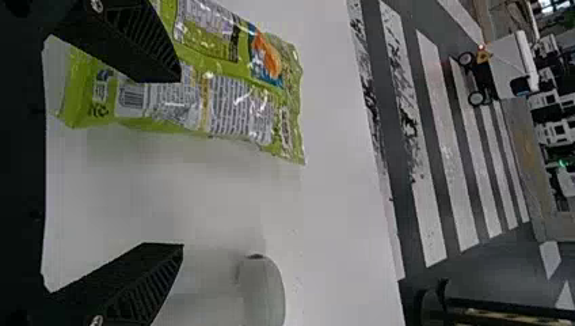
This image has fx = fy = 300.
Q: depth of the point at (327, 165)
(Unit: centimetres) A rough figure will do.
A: It's 43 centimetres away.
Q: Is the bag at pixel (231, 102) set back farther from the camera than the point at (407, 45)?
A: No.
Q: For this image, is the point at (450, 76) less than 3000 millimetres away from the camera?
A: No.
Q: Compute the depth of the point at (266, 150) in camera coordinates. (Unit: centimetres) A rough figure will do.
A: Somewhere near 32 centimetres.
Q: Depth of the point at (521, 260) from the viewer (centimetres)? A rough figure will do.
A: Estimated at 406 centimetres.
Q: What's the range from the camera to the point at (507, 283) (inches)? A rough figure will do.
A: Depth: 133 inches.
